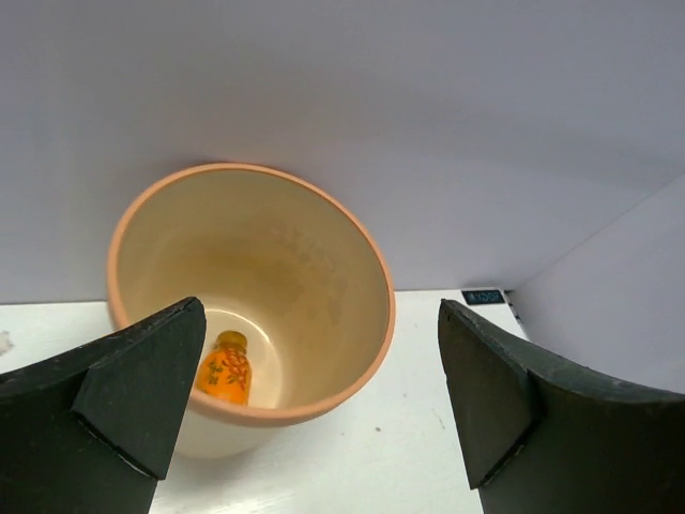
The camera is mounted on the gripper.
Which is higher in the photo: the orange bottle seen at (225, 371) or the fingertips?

The fingertips.

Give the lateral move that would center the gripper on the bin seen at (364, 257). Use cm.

Right by 3.4 centimeters.

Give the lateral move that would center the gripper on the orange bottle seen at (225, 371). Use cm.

Left by 12.0 centimeters.

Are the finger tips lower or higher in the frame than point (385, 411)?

Higher.

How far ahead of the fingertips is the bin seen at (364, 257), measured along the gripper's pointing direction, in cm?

18.8 centimeters.

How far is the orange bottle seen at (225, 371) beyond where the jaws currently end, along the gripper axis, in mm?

123 millimeters.

